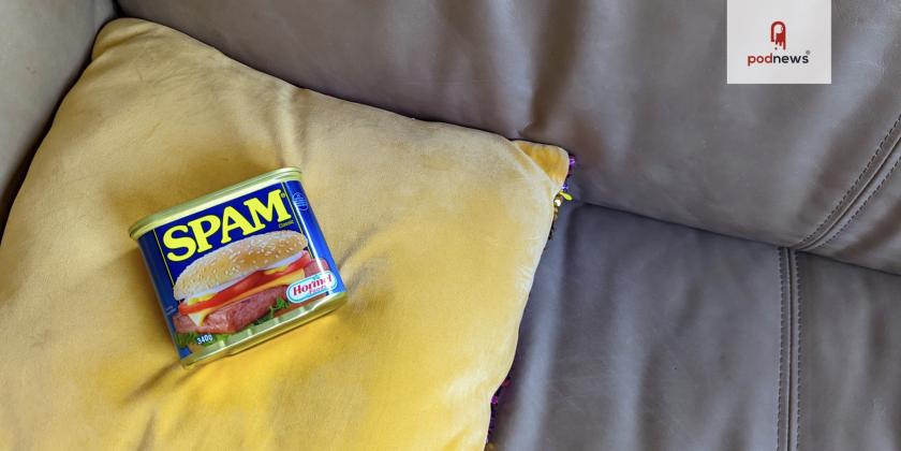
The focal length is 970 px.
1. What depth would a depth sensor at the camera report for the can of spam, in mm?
531 mm
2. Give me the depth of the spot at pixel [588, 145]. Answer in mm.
646 mm
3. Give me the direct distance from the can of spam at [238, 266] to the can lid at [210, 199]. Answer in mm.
42 mm
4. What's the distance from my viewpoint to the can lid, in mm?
540 mm
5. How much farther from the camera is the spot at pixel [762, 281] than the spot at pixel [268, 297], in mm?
134 mm
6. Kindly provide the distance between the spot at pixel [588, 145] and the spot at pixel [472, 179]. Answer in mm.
95 mm
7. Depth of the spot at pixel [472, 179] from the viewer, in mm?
598 mm
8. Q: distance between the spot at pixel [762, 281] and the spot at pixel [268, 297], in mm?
338 mm
